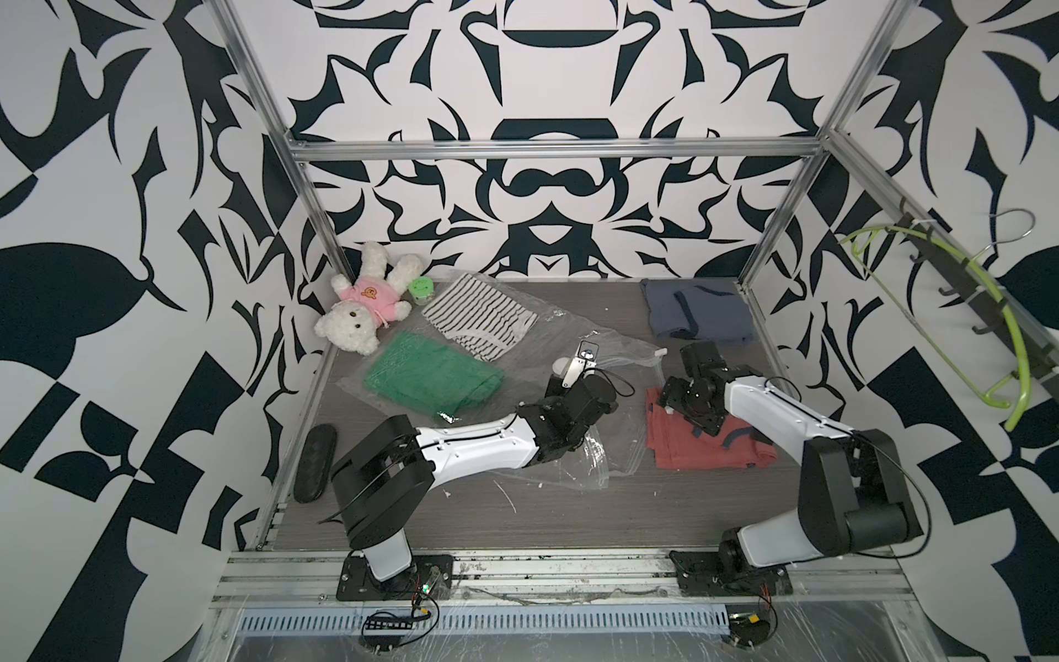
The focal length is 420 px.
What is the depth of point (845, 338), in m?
0.886
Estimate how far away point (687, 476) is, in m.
0.874
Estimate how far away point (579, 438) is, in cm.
65.9
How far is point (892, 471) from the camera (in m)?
0.455
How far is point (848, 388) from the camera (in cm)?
88.3
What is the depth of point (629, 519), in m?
0.822
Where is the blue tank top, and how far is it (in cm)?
(684, 308), 114.7 cm
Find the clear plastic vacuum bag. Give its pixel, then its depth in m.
(482, 350), 1.052 m
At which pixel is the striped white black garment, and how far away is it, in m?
(490, 323), 1.116 m
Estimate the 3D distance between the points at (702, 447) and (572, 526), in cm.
32.5
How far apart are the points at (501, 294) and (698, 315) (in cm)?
54.0
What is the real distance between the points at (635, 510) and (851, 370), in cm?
53.8
